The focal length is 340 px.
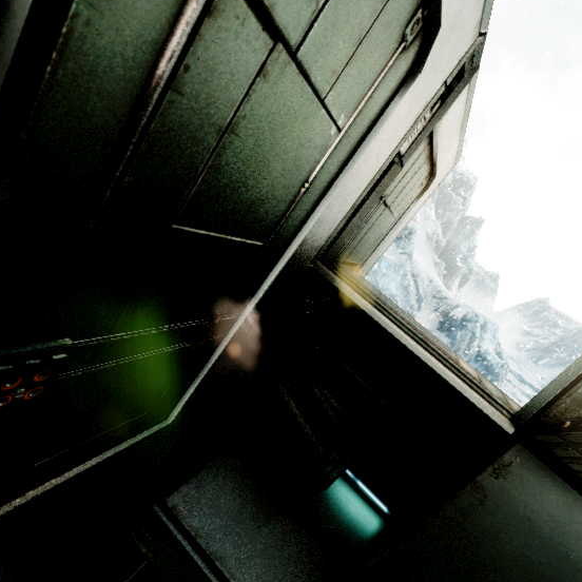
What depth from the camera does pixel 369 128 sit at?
137cm

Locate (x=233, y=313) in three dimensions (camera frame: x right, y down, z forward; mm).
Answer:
(-267, 109, 1588)

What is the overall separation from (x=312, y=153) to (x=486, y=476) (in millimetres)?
1705

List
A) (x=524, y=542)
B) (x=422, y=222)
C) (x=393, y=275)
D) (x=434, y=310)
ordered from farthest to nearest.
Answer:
1. (x=422, y=222)
2. (x=434, y=310)
3. (x=393, y=275)
4. (x=524, y=542)

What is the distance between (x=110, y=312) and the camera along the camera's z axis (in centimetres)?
93

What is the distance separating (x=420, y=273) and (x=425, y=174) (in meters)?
27.5

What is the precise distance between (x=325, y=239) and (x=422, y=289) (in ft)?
89.1

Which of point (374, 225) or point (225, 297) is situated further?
point (374, 225)

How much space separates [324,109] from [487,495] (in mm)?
1878

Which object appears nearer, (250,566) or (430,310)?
(250,566)

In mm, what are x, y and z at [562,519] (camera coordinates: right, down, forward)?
(1265, 1065, 1477)

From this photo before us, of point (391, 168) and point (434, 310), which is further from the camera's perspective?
point (434, 310)

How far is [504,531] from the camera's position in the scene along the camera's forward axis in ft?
5.16

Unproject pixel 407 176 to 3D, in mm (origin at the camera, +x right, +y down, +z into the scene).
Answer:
(791, -769, 2285)

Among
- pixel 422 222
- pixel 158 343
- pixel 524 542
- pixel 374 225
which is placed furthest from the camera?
pixel 422 222

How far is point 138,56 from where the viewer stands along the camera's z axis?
57 centimetres

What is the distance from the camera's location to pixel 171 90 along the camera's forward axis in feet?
2.13

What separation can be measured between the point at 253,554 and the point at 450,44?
2562 mm

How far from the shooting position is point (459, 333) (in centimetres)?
2647

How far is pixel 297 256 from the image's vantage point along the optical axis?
164 cm

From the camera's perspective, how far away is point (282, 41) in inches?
30.0

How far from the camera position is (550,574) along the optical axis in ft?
4.92

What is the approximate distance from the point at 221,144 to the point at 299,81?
272mm
